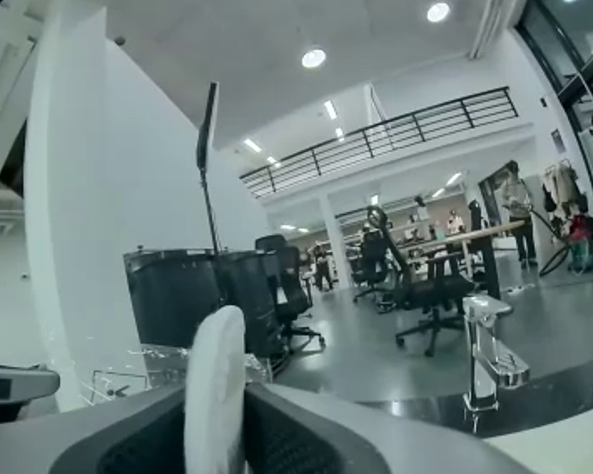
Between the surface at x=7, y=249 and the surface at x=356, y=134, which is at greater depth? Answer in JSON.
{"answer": "surface at x=356, y=134"}
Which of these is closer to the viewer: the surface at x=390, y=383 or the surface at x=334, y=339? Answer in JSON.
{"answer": "surface at x=390, y=383"}
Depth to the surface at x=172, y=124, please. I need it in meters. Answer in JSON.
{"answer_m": 2.61}
